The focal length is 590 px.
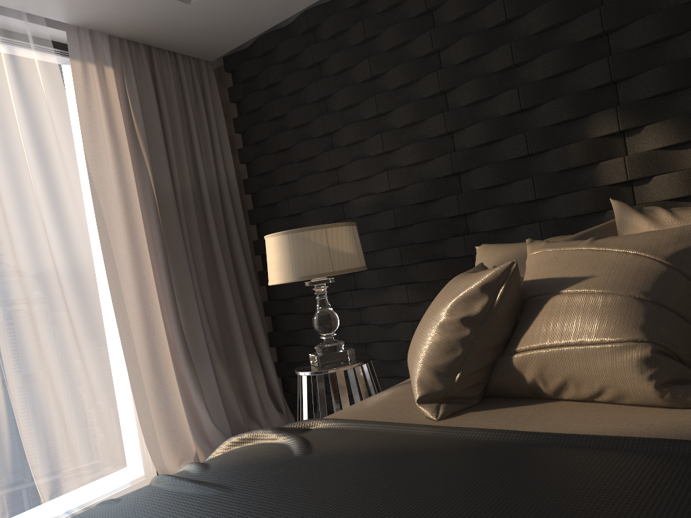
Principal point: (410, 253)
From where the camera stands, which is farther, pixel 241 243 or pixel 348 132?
pixel 241 243

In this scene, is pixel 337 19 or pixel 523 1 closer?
pixel 523 1

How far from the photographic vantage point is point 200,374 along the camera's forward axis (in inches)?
132

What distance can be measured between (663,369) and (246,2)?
2.80 metres

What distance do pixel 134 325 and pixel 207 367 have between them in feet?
1.55

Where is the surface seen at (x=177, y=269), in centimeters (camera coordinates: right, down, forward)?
(-133, 9, 339)

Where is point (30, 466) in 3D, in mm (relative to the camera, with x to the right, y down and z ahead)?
(-1711, 960, 2671)

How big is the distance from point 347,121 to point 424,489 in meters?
2.51

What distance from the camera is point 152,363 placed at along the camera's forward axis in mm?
3184

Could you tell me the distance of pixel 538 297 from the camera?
1.58 metres

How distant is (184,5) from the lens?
3.05 metres

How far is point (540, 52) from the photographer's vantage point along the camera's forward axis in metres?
2.53

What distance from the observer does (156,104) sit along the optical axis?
3418mm

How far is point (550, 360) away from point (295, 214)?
2438 millimetres

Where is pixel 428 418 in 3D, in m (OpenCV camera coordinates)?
(0.05, 0.43, 1.55)

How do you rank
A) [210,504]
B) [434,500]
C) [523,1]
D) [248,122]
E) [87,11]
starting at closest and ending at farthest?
[434,500], [210,504], [523,1], [87,11], [248,122]

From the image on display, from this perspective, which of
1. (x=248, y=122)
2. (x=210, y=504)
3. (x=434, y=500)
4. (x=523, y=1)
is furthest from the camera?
(x=248, y=122)

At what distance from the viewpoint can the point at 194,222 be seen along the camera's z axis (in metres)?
3.55

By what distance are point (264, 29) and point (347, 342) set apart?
1.91m

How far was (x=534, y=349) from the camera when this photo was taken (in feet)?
4.96

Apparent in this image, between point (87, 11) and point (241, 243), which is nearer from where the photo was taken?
point (87, 11)

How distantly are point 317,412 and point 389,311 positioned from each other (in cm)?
63

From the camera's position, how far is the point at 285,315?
12.1 ft
